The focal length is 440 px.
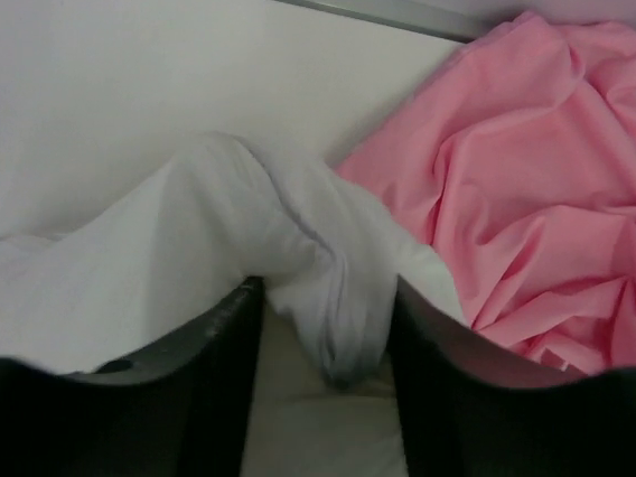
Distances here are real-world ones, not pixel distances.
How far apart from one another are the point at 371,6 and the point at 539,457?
40.3 cm

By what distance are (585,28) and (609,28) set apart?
0.022 metres

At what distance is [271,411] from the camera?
0.145 meters

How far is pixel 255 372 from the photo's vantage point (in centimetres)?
13.4

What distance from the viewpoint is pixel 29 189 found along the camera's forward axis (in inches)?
12.48

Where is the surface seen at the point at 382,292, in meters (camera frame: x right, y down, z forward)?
(0.021, 0.018, 0.146)

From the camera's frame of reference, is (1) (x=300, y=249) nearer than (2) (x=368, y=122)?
Yes

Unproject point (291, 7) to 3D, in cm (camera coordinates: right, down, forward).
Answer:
(-2.2, -19.3, 35.9)

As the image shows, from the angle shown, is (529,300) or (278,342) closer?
(278,342)

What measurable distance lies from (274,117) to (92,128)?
13.8 centimetres

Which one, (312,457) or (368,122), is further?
(368,122)

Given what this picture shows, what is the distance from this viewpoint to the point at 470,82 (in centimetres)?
38.4

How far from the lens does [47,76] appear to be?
31.6 centimetres

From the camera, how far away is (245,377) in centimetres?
11.9

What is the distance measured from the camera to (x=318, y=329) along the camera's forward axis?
5.66 inches

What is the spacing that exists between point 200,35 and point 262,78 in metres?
0.057

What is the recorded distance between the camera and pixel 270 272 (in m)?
0.159
